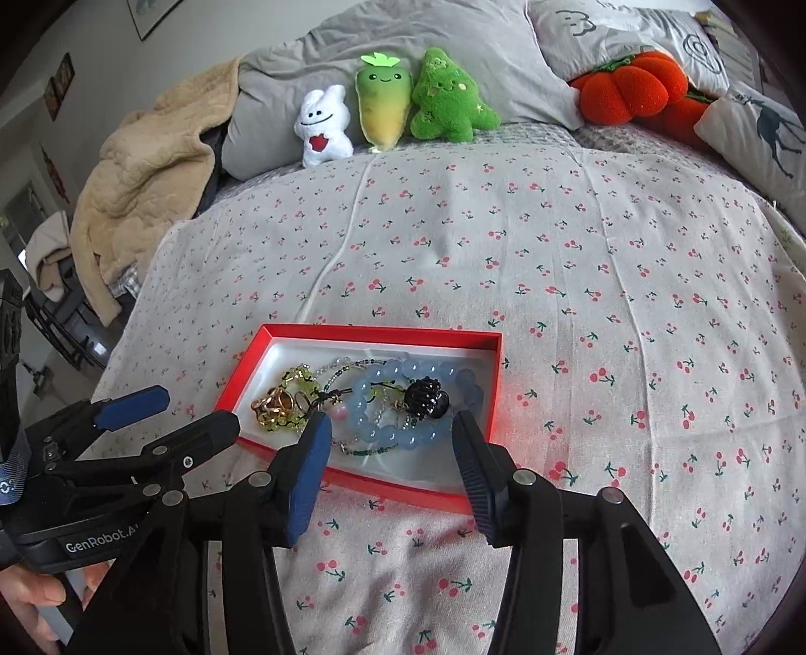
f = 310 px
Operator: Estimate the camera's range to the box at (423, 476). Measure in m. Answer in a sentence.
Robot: Measured from the camera, the box at (423, 476) is 0.148 m away.
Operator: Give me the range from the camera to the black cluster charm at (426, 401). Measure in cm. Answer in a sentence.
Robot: In camera coordinates, the black cluster charm at (426, 401) has a depth of 16.1 cm.
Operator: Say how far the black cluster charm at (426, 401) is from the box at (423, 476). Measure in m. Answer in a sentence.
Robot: The estimated distance from the box at (423, 476) to the black cluster charm at (426, 401) is 0.040 m.
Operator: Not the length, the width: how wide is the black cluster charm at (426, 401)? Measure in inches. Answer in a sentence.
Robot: Edge to edge, the black cluster charm at (426, 401) spans 1.0 in.
